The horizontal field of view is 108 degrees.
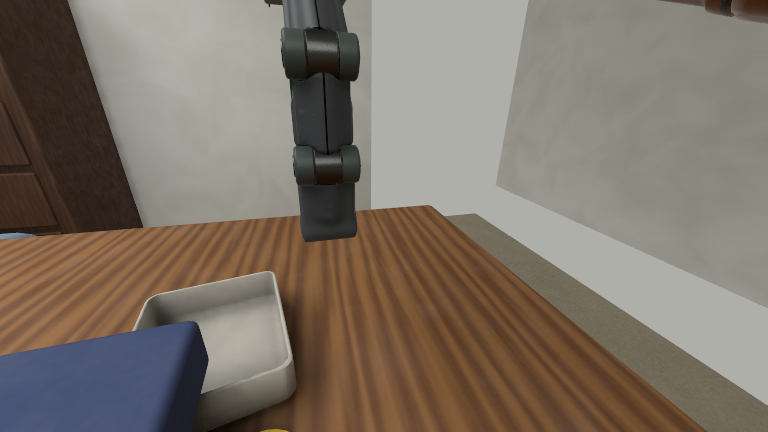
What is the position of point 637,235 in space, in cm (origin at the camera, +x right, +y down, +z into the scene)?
(189.7, 14.6, 212.0)

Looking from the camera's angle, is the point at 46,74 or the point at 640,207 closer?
the point at 46,74

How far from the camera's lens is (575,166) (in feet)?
8.39

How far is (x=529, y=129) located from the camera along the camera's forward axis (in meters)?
3.04

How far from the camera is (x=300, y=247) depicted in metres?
0.42

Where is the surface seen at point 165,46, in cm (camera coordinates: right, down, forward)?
(-125.8, -97.6, 163.1)

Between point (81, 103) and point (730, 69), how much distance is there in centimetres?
355.6

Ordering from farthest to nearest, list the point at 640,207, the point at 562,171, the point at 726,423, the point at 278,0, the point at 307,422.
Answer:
the point at 562,171 > the point at 640,207 > the point at 726,423 > the point at 307,422 > the point at 278,0

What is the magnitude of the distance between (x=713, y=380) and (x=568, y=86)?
7.691ft

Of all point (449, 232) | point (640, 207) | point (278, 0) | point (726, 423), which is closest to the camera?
point (278, 0)

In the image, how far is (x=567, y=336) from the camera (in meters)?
0.27

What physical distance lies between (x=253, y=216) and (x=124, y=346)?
84.31 inches

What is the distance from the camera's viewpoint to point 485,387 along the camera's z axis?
0.22 m

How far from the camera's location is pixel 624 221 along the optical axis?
219.9 centimetres

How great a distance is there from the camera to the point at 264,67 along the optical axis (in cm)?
179.8

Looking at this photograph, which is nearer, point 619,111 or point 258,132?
point 258,132

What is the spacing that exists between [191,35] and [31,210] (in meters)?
1.19

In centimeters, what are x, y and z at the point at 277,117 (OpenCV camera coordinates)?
(-72.3, -66.9, 192.4)

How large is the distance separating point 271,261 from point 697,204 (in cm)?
254.3

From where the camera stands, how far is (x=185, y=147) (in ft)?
6.05

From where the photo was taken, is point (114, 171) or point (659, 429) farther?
point (114, 171)

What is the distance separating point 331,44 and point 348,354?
23.4 centimetres

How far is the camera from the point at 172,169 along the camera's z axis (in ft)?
6.14
